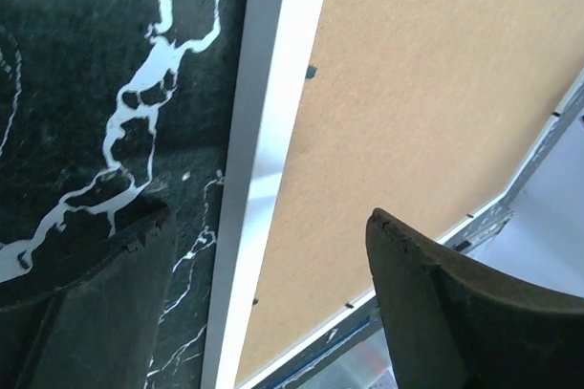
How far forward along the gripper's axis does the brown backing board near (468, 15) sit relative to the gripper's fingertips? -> 0.098 meters
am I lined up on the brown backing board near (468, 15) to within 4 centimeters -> no
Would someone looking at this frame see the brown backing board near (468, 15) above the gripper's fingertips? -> yes
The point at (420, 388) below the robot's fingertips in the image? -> yes
